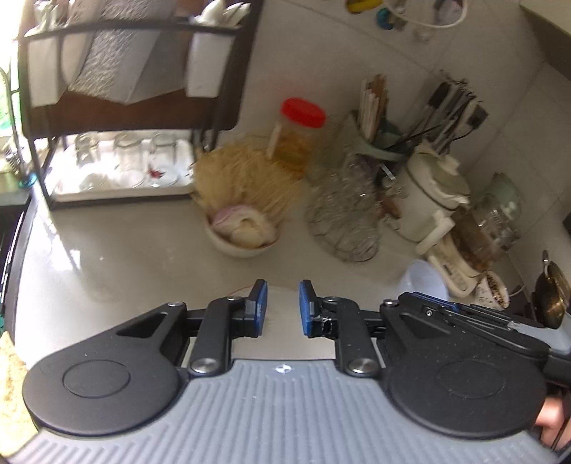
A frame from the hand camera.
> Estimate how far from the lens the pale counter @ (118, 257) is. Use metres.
Around 0.329m.
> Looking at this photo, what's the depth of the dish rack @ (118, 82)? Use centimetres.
Around 25.1cm.
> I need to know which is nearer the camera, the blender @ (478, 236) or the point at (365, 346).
The point at (365, 346).
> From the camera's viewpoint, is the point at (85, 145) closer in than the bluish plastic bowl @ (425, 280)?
Yes.
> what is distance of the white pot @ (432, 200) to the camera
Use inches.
Around 20.5in.
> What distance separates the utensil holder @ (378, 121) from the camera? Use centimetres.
Around 50.4cm.
